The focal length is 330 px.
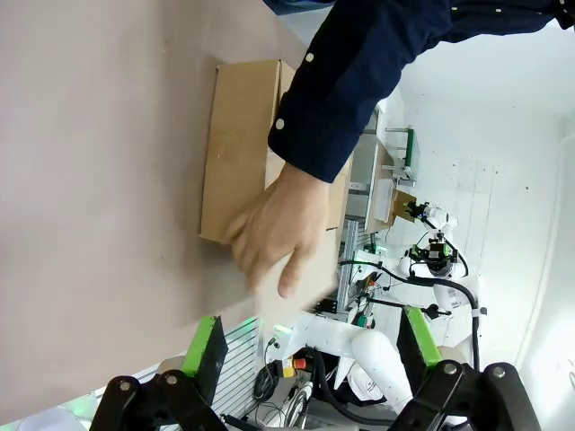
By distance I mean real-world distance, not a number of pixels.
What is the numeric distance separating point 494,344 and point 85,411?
3.720 meters

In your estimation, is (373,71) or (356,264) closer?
(373,71)

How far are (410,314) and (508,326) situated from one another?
145.41 inches

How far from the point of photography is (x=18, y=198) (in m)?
0.216

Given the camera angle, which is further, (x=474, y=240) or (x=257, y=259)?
(x=474, y=240)

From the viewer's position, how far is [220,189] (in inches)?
16.98

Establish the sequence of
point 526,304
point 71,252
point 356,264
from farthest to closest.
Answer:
point 526,304, point 356,264, point 71,252

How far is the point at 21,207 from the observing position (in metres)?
0.220

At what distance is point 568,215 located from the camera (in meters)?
2.386

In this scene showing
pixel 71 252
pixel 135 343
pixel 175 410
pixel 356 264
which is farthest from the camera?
pixel 356 264

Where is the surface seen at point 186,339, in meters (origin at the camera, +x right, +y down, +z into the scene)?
(-0.155, 0.182, 0.460)

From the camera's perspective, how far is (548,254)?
2587 millimetres

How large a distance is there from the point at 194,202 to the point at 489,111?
3327mm

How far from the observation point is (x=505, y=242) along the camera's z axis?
2807 millimetres

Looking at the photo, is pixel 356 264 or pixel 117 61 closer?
pixel 117 61

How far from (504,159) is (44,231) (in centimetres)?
352.3

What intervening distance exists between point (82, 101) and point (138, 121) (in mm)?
77

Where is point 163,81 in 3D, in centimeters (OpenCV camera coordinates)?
(-14.8, -16.6, 34.5)

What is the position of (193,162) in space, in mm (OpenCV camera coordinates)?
(-126, -77, 421)

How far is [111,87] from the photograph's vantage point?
0.933 feet

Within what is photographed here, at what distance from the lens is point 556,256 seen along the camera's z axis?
2.489m

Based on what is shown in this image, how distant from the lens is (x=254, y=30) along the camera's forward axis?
1.584ft

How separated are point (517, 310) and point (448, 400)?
3.678 m
